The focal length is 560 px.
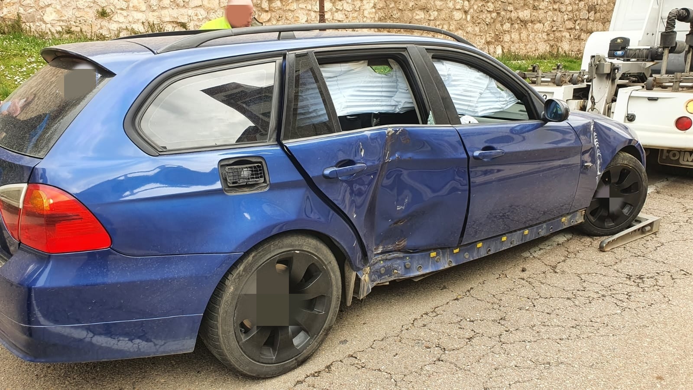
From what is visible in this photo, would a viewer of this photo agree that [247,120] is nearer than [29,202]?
No

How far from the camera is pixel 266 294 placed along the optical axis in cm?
269

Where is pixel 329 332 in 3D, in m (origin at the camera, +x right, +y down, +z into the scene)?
(-0.10, 0.79, 3.22)

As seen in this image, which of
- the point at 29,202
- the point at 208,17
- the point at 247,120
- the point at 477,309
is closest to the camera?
the point at 29,202

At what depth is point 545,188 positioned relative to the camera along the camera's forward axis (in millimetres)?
3949

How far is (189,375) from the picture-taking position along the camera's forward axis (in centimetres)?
287

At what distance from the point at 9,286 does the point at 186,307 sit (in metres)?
0.69

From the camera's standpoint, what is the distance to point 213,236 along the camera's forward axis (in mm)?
2430

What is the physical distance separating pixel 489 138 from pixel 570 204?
46.7 inches

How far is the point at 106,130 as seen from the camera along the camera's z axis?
2.31 meters

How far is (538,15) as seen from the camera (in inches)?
789

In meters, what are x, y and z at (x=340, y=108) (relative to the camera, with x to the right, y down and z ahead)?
(-0.03, -0.47, 3.06)

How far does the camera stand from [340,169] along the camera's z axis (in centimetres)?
283

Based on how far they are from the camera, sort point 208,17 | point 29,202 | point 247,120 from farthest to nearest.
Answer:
1. point 208,17
2. point 247,120
3. point 29,202

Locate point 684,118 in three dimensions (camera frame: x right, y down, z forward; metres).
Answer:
(3.48, -0.78, 5.79)

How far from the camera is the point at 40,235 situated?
220cm

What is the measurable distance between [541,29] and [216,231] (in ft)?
67.1

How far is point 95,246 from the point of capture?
2.22 meters

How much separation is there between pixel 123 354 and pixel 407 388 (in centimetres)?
132

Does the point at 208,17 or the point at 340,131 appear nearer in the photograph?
the point at 340,131

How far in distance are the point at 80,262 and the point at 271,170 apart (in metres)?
0.89

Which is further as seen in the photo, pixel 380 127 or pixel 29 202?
pixel 380 127

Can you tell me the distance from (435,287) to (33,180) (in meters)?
2.58
